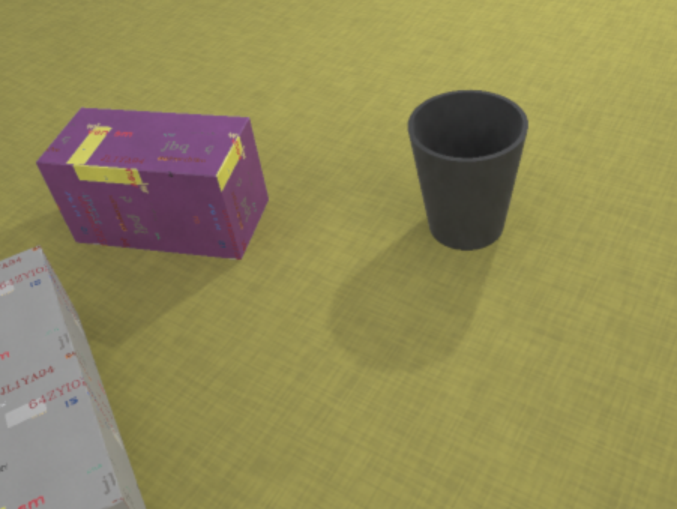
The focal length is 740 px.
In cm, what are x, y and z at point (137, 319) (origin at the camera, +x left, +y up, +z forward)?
(12.5, -4.0, 46.3)

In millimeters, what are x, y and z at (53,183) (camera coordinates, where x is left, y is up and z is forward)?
(183, 46, 477)

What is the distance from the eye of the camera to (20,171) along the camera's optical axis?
1.914 ft

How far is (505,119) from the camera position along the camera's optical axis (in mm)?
447

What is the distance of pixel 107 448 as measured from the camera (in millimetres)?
332

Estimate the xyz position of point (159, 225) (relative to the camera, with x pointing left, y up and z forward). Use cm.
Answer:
(11.6, 1.9, 48.2)

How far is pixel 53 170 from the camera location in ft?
1.533

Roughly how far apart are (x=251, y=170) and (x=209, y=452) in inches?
7.30

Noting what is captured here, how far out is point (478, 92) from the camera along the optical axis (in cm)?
45.0

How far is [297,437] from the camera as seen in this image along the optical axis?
0.393 meters

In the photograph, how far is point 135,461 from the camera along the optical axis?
15.53 inches

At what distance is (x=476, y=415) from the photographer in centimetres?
39.0

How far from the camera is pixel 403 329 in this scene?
43.4 centimetres

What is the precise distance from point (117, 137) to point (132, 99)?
17.9 centimetres
